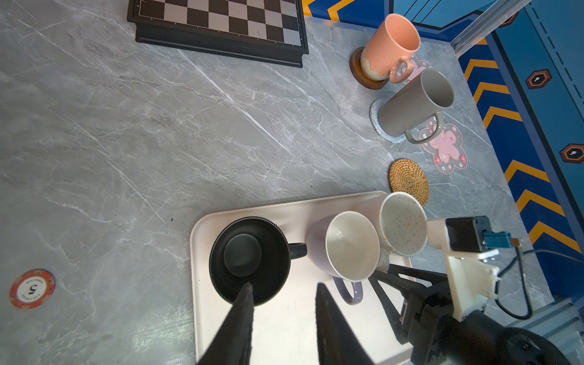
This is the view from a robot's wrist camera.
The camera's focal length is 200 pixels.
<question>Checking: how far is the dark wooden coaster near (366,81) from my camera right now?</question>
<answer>Around 48.6 cm.</answer>
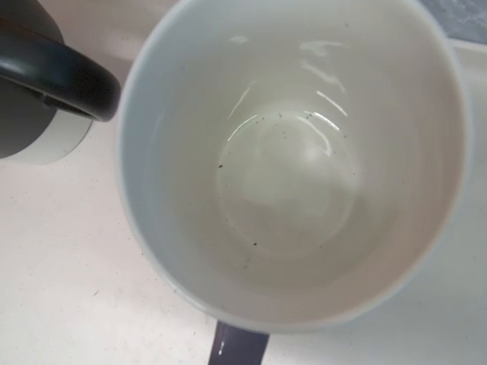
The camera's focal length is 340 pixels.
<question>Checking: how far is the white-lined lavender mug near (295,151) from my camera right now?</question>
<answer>Around 16.7 cm.</answer>
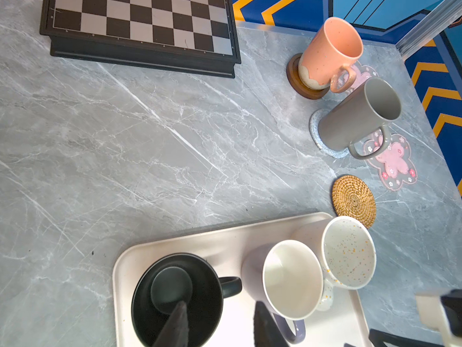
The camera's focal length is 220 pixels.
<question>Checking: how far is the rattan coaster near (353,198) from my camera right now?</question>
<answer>Around 44.3 cm.</answer>
